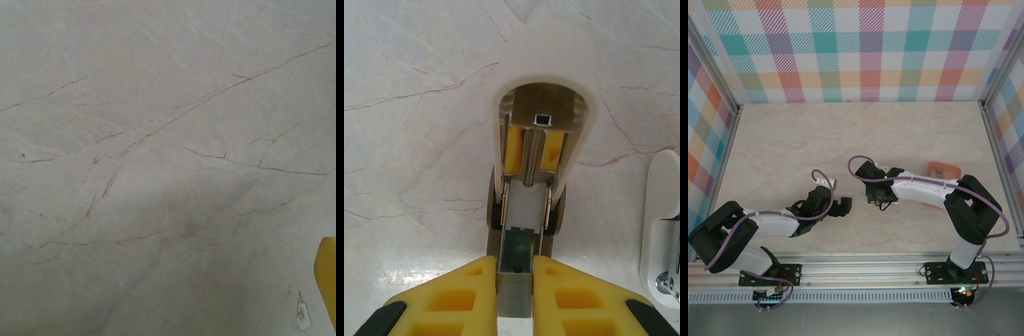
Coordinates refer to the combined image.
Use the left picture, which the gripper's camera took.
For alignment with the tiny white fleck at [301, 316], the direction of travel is right.
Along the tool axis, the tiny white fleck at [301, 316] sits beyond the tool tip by 0.8 cm.
